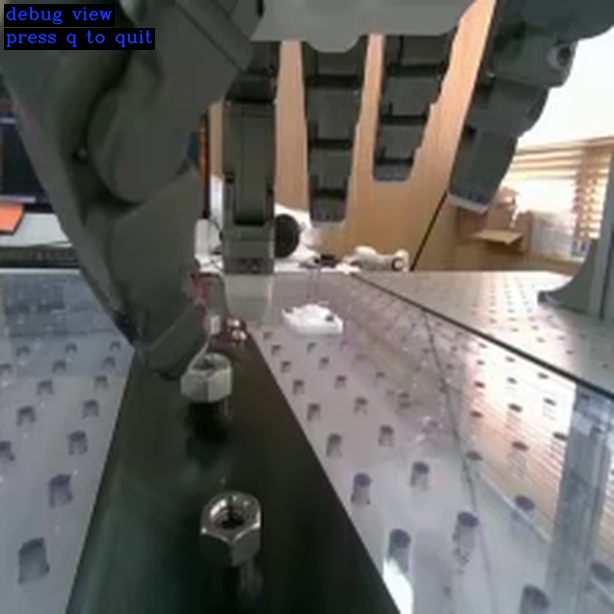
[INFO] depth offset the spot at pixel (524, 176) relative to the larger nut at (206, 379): 2869 mm.
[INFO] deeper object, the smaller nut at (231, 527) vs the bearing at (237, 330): The bearing.
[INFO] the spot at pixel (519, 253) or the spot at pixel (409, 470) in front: The spot at pixel (409, 470).
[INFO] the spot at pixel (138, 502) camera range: 107 mm.
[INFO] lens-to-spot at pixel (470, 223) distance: 3167 mm.
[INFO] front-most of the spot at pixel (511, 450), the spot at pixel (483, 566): The spot at pixel (483, 566).
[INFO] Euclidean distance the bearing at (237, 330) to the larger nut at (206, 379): 108 mm.
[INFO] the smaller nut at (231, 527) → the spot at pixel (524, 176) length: 3499 mm.
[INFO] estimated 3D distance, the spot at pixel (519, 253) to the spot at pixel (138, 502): 3074 mm.
